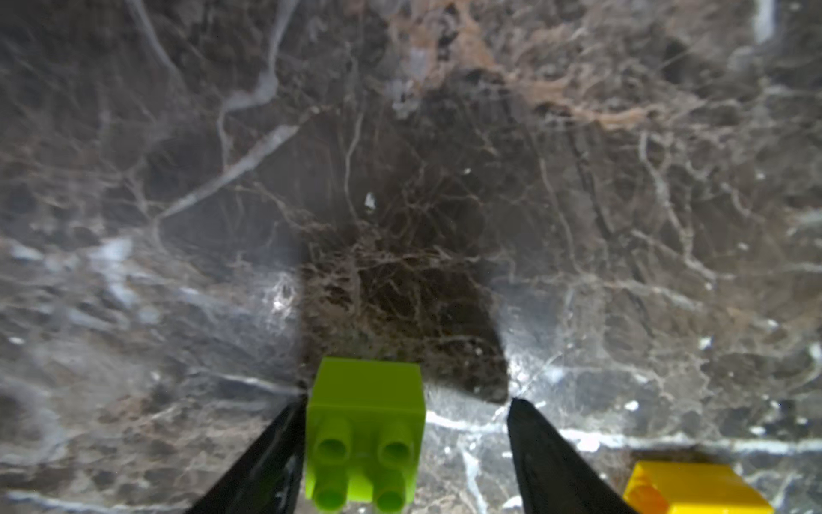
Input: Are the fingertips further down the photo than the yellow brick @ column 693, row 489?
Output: no
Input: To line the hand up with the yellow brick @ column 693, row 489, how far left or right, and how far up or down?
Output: right: 0.103 m; down: 0.030 m
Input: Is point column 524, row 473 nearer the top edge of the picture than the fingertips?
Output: no
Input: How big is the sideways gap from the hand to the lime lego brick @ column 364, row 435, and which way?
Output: left: 0.010 m
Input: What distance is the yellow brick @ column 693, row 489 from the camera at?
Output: 0.102 m
